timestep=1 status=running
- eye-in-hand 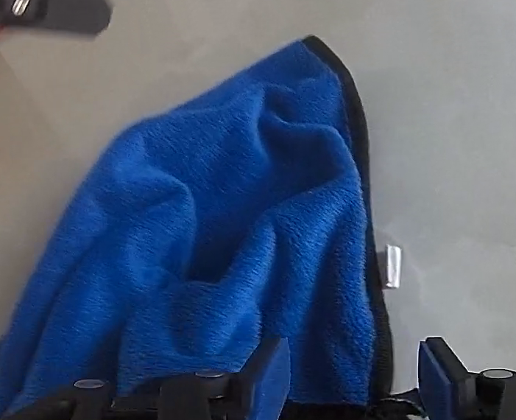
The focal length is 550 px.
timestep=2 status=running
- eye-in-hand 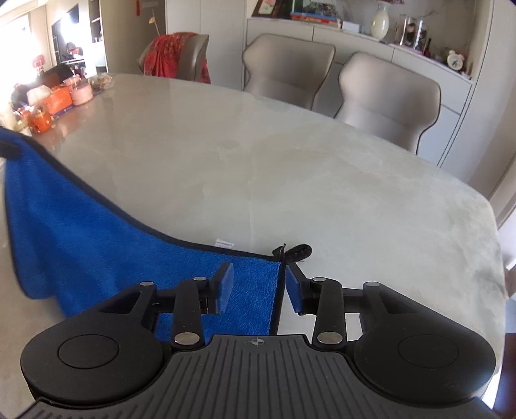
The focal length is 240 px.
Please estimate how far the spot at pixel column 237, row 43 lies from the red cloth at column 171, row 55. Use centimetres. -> ~44.0 centimeters
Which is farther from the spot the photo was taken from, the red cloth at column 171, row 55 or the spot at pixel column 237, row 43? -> The spot at pixel column 237, row 43 is deeper.
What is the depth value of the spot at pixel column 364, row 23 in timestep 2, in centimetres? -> Roughly 96.8 centimeters.
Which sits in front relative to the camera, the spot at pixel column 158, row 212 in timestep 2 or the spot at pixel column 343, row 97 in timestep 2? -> It's the spot at pixel column 158, row 212 in timestep 2.
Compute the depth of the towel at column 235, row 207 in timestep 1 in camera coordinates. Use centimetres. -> It's roughly 26.9 centimeters from the lens.
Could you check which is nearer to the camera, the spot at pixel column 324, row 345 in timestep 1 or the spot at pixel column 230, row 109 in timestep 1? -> The spot at pixel column 324, row 345 in timestep 1 is nearer the lens.
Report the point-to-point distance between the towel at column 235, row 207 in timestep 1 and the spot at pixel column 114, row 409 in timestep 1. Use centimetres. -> Estimated: 18.5 centimeters.
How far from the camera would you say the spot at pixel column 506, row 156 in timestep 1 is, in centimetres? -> It's 23.8 centimeters away.
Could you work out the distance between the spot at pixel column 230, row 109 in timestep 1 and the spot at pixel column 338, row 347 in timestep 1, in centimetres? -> About 14.0 centimeters, straight-line.
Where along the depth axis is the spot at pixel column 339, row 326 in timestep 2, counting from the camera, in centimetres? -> That's 6.4 centimeters.
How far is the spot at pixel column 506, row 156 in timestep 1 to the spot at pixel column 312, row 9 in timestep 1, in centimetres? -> Looks like 22.9 centimeters.
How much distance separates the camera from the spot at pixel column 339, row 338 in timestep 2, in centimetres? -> Around 5.8 centimeters.
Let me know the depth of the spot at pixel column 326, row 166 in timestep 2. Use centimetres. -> Around 38.9 centimeters.
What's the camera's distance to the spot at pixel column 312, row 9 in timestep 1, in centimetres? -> Roughly 41.0 centimeters from the viewpoint.
